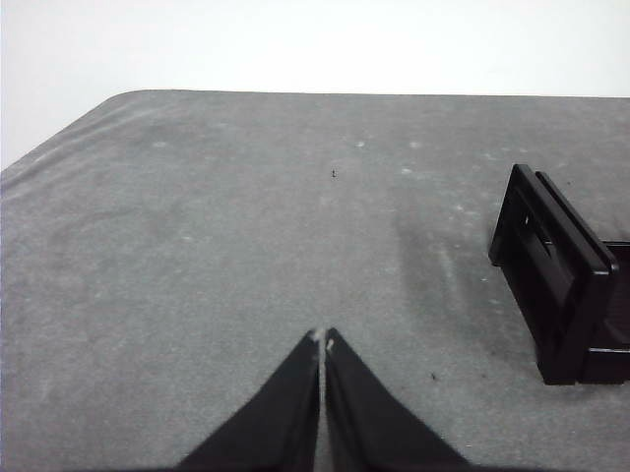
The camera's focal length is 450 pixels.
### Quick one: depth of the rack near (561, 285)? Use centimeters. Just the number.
24.8

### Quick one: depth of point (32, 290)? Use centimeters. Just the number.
31.8

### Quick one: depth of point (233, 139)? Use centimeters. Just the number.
54.9

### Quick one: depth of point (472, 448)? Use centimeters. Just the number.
21.9

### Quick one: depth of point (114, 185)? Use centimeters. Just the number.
44.8

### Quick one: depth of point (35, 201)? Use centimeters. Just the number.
42.3

